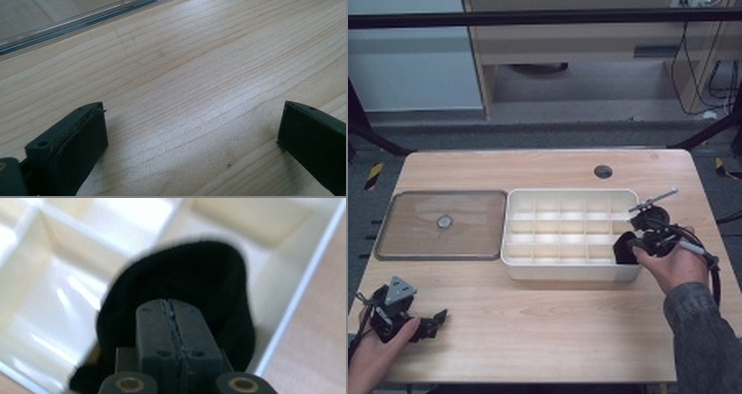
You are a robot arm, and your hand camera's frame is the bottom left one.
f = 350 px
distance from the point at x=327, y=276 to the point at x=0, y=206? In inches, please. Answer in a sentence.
The actual distance between the point at x=327, y=276 and the point at x=0, y=206 is close to 7.6 inches.
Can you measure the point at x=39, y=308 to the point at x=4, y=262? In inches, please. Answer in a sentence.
The estimated distance from the point at x=4, y=262 to the point at x=39, y=308 is 1.9 inches.
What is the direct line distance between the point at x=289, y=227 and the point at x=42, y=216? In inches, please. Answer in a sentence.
The direct distance between the point at x=289, y=227 and the point at x=42, y=216 works out to 5.0 inches.
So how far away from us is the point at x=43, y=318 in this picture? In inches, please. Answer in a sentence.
The camera sees the point at x=43, y=318 at a depth of 7.6 inches.
